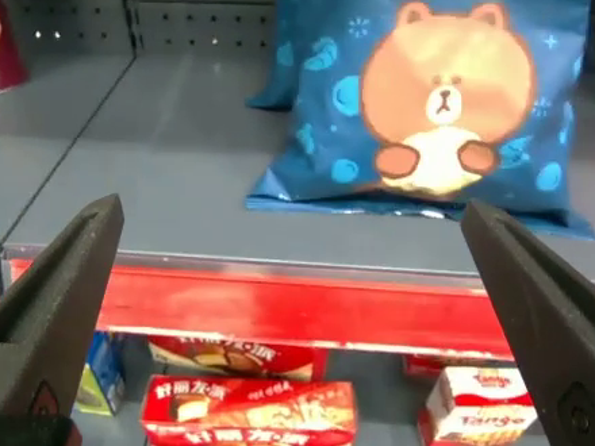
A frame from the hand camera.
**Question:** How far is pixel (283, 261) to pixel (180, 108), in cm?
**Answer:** 19.9 cm

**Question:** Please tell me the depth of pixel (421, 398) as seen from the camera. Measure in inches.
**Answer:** 24.8 in

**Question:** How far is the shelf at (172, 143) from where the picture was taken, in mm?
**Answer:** 342 mm

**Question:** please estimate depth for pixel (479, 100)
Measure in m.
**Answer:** 0.239 m

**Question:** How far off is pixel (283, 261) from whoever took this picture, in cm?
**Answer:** 25.8 cm

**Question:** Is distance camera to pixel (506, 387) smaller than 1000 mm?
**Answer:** Yep

